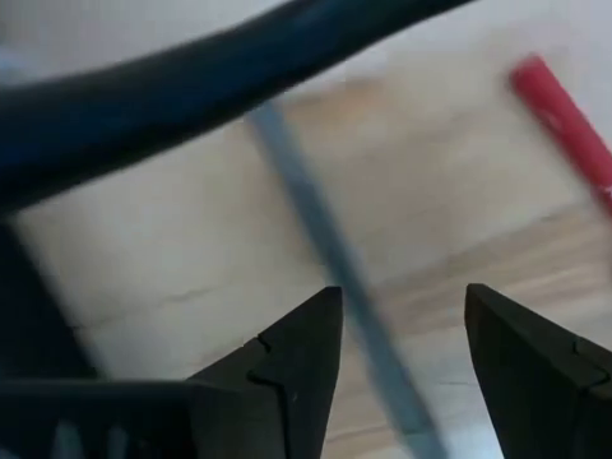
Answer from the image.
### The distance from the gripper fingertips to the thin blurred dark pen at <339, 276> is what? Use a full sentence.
The gap between the jaw tips and the thin blurred dark pen at <339, 276> is about 0.022 meters.

